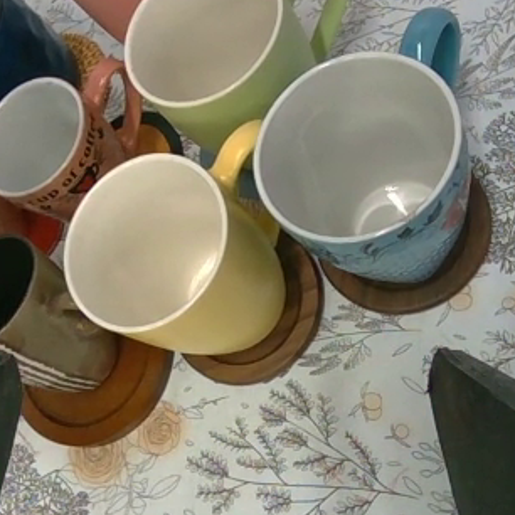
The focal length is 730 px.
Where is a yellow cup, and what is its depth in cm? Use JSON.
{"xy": [169, 254], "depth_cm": 38.1}
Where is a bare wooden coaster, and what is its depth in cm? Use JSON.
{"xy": [79, 418], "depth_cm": 41.7}
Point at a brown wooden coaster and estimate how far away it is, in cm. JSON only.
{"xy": [386, 297], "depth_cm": 36.7}
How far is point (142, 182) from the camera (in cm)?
33.5
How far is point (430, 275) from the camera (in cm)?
35.2
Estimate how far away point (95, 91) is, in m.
0.397
